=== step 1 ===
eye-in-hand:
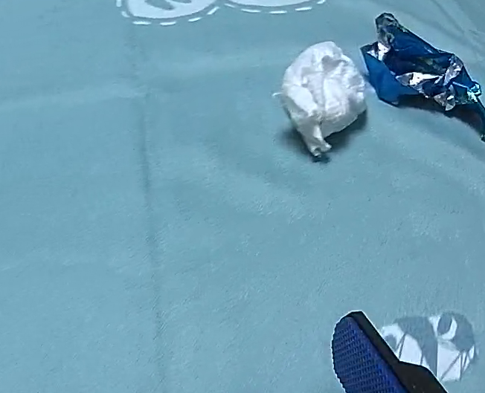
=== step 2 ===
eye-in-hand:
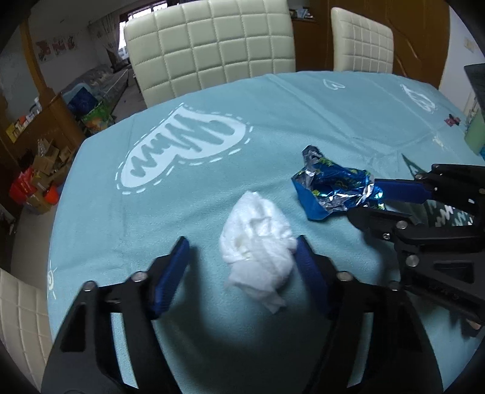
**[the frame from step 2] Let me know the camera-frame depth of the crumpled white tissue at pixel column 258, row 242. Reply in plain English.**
10.3 cm.

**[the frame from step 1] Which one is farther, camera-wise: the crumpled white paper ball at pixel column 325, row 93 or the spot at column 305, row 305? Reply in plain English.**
The crumpled white paper ball at pixel column 325, row 93 is deeper.

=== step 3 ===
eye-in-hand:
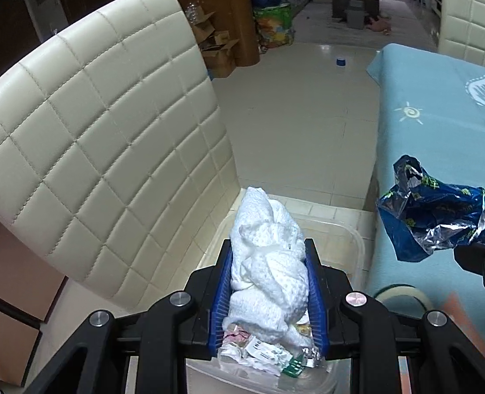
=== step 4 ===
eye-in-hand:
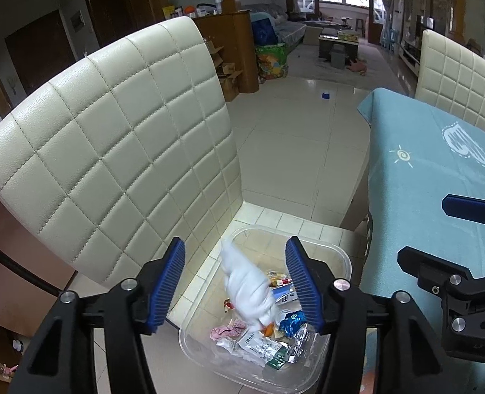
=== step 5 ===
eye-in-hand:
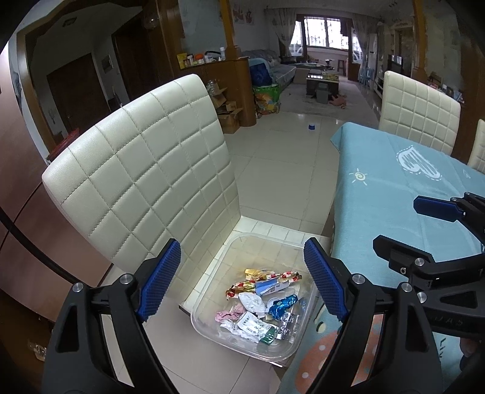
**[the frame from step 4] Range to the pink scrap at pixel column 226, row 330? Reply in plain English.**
That's 37.7 cm.

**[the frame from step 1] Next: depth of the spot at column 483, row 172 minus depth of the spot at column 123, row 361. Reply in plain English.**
Around 6.4 cm deeper.

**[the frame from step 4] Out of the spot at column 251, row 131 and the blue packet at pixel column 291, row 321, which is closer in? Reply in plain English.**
The blue packet at pixel column 291, row 321 is closest.

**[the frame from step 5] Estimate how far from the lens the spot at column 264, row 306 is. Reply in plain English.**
Somewhere near 39.5 cm.

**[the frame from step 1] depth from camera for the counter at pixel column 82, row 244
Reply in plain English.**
The depth is 20.1 cm.

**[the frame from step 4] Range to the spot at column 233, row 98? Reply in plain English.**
201.7 cm or so.

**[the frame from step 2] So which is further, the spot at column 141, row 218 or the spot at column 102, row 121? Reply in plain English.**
The spot at column 102, row 121 lies farther out.

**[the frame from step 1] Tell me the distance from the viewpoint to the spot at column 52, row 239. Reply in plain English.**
I'd estimate 20.1 cm.

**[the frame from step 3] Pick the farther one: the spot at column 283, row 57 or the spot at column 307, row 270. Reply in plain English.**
It would be the spot at column 283, row 57.

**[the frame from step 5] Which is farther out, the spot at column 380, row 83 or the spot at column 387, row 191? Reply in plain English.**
The spot at column 380, row 83, I'd say.

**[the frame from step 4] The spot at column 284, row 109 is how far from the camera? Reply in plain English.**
About 179.9 cm from the camera.

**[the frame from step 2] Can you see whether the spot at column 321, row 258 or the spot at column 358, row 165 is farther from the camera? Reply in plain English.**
My answer is the spot at column 358, row 165.

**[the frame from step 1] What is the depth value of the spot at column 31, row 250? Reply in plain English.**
Somewhere near 19.7 cm.

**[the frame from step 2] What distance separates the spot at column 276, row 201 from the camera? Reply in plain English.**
Maybe 14.2 cm.

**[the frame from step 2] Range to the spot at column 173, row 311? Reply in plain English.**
10.1 cm from the camera.

